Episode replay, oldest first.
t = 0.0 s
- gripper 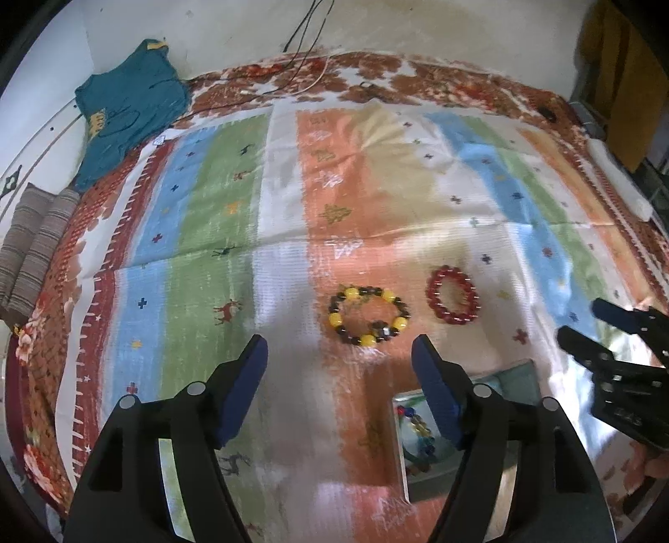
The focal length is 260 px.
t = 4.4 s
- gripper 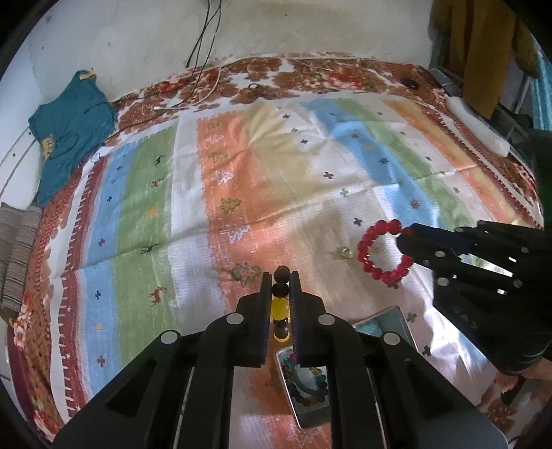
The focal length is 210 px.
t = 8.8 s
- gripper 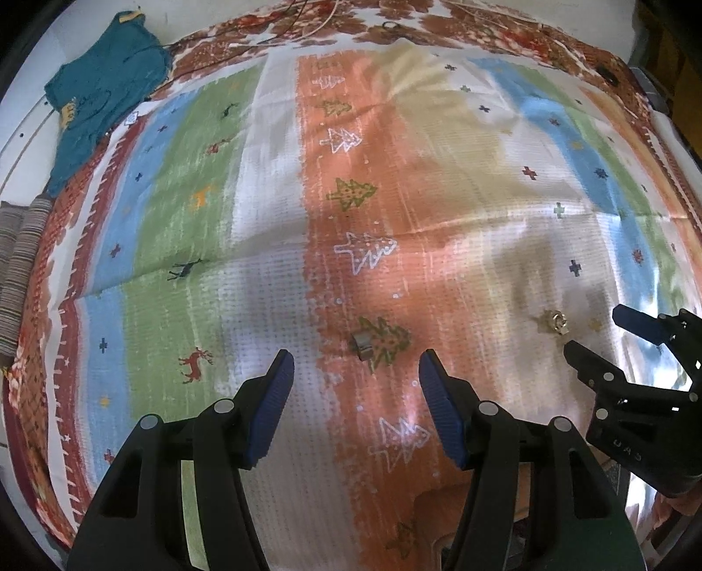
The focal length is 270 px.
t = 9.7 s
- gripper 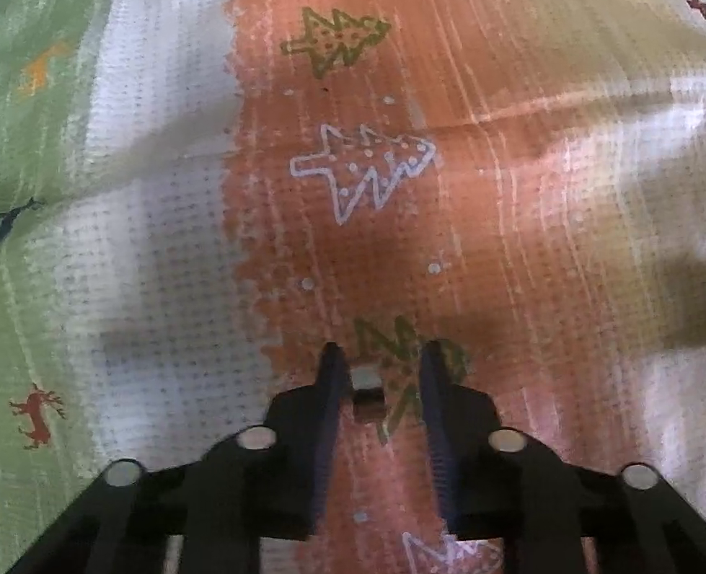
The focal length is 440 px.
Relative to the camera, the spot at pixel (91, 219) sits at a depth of 128 mm.
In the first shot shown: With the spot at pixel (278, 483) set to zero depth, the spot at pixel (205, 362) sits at 60 mm.
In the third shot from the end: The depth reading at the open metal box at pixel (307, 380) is 201 mm.
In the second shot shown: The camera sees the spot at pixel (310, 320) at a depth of 79 mm.
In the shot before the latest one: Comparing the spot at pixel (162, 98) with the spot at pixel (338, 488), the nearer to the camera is the spot at pixel (338, 488).
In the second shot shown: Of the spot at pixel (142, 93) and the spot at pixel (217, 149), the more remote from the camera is the spot at pixel (142, 93).
